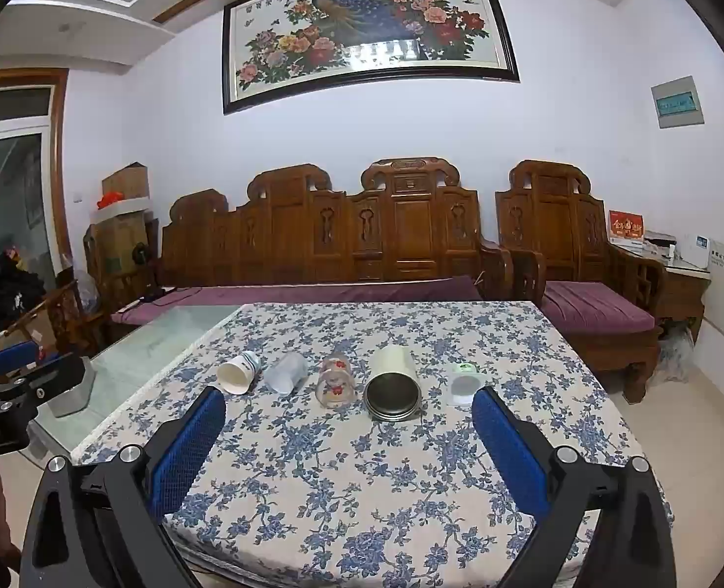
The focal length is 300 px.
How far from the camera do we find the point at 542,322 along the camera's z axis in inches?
29.00

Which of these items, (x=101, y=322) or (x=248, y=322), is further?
(x=101, y=322)

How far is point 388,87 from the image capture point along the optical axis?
4.703 feet

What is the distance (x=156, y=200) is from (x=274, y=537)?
247.0cm

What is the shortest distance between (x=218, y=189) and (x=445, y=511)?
2080mm

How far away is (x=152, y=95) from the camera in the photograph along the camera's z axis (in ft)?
5.374

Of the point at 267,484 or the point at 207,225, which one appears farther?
the point at 207,225

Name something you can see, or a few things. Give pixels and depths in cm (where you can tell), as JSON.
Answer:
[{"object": "cream steel tumbler", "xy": [393, 384], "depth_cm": 48.6}, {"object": "small white-green cup", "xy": [466, 385], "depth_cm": 46.9}, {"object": "white paper cup", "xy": [237, 371], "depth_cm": 53.8}, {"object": "clear plastic cup", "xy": [286, 373]}]

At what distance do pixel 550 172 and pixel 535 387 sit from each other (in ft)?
4.647

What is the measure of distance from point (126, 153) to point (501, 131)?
287.9 centimetres

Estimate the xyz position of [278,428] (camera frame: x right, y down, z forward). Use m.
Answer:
(-0.137, 0.222, 0.450)

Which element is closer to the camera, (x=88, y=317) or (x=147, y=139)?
(x=88, y=317)

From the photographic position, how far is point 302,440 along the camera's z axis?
0.424 m

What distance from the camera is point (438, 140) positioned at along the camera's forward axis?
4.842 ft

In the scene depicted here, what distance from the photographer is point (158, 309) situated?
1431 mm

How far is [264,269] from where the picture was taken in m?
1.762

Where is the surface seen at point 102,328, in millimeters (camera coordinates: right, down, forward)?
(-1778, 220, 1499)

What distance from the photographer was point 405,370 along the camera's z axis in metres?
0.450
